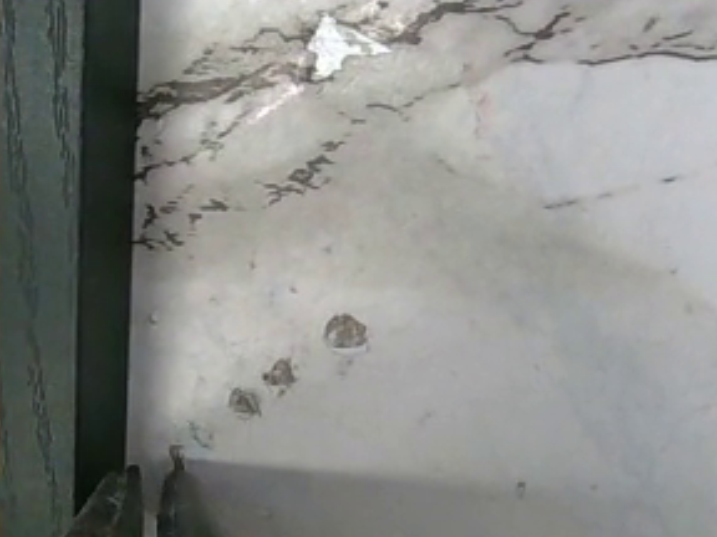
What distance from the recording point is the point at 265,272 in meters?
0.138

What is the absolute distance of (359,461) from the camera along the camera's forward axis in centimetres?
13.8

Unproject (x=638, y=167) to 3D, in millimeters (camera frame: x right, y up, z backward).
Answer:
(32, 12, -123)

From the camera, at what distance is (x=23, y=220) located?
130mm

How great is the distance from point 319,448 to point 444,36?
0.190ft

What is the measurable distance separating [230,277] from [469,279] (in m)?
0.033

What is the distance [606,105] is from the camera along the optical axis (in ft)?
0.405

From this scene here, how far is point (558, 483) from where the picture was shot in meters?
0.131

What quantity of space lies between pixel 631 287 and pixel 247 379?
0.053m

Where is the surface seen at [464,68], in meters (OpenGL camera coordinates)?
(0.013, 0.024, -0.127)

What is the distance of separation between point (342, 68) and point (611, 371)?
0.169 feet

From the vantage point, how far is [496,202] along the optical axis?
128 mm

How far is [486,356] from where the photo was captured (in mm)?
131

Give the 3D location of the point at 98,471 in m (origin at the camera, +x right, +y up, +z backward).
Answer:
(-0.039, -0.030, -0.141)

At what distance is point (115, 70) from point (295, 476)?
0.205 ft

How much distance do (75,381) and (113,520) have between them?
0.025 meters

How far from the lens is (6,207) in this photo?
13.0 cm

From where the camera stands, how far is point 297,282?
137mm

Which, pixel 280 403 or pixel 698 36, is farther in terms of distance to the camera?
pixel 280 403
